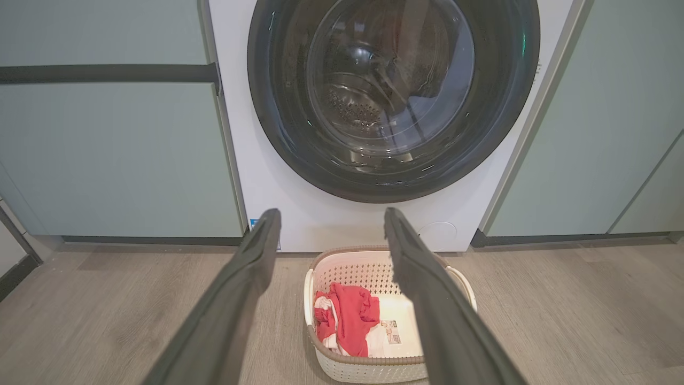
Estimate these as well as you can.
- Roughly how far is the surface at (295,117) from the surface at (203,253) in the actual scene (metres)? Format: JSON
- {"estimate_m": 0.520}
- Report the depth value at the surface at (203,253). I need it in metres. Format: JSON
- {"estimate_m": 0.757}
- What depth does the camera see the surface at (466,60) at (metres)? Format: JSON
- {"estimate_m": 0.456}
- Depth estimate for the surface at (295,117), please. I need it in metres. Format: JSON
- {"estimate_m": 0.495}
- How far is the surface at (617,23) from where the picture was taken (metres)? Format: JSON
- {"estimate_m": 0.434}
